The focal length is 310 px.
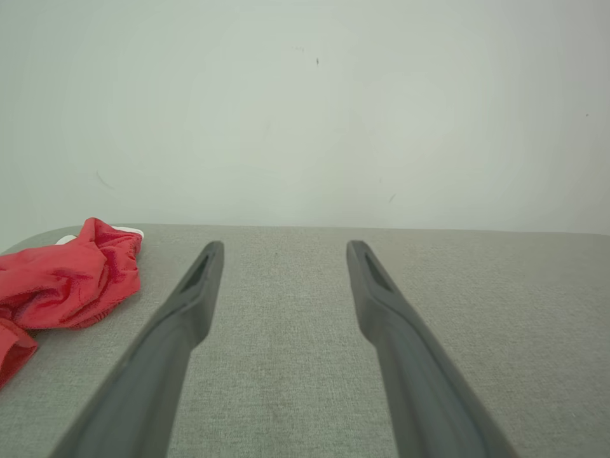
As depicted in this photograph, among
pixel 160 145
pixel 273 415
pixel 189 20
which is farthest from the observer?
pixel 160 145

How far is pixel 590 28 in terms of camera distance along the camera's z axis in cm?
54.9

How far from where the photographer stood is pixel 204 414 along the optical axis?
0.642 ft

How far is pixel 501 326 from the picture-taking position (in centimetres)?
29.4

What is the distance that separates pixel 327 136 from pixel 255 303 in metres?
0.378

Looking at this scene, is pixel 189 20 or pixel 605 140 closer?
pixel 189 20

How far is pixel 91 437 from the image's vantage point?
0.048 meters

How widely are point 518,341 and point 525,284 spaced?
0.112 meters

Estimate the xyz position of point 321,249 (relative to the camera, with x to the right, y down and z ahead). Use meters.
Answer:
(0.020, 0.026, 0.391)

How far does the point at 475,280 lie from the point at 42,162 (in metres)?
0.704

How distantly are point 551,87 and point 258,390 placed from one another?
0.717 meters

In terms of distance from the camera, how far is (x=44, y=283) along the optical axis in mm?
210

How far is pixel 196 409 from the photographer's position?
198 millimetres

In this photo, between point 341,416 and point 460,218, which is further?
point 460,218

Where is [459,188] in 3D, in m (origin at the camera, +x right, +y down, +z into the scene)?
(0.308, -0.082, 0.647)

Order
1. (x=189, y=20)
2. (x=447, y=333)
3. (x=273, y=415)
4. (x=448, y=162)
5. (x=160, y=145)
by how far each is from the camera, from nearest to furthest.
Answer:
(x=273, y=415), (x=447, y=333), (x=189, y=20), (x=160, y=145), (x=448, y=162)

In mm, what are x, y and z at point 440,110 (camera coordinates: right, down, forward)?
(243, -215, 575)

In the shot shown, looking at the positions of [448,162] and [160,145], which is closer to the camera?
[160,145]

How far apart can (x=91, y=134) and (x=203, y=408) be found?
52.1 centimetres

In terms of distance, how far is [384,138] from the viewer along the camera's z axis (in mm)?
583

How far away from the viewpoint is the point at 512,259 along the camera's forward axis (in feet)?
1.376

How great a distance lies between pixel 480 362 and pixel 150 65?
0.584m

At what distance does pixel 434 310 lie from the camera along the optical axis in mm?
303
